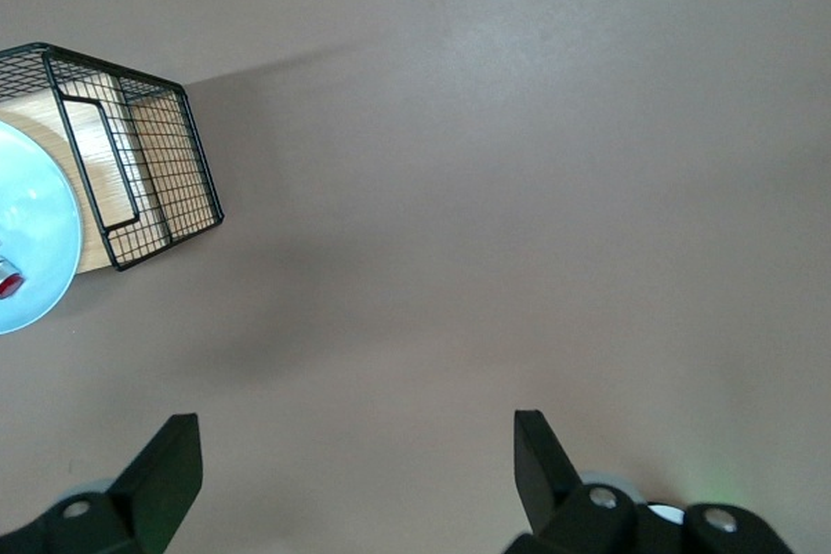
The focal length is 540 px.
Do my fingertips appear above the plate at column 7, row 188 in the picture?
No
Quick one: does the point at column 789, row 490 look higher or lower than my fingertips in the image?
Lower
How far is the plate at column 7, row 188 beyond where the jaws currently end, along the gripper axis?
About 11.3 inches
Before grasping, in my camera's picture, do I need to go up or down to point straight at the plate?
Up
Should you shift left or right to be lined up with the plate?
Left
